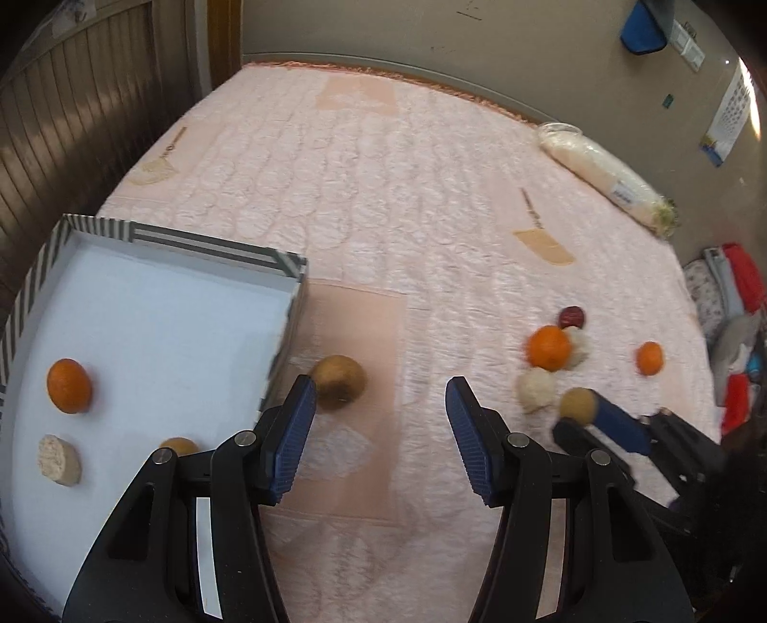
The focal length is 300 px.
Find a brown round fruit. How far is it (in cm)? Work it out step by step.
Pixel: (339, 377)
Endpoints: (326, 357), (349, 402)
Size in the image = sqrt((349 - 326)^2 + (402 - 357)^2) = 51 px
Real size: about 2.5 cm
Distance = focal length * real size / size in the image = 300 * 2.5 / 51 = 14.7 cm
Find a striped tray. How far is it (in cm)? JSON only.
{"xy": [180, 325], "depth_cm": 14.7}
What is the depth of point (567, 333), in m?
0.183
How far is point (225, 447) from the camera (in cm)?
7.0
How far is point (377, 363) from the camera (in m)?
0.164
